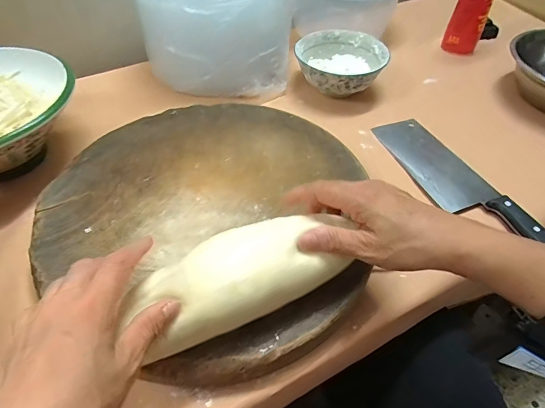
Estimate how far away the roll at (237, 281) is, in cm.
28.0
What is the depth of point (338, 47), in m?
0.574
